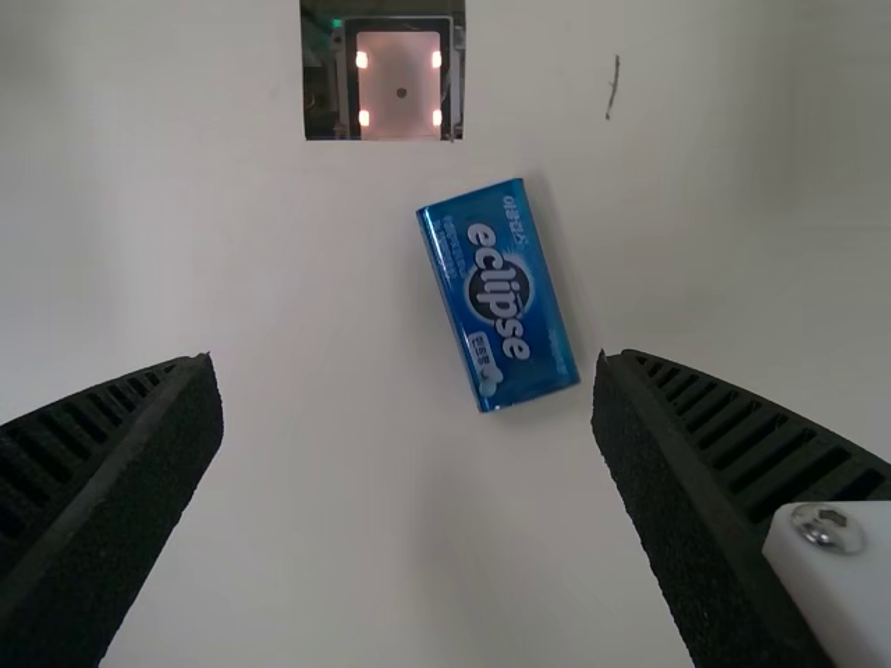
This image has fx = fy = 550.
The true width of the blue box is 3.6 cm.
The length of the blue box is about 7.3 cm.
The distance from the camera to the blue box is 18.6 cm.
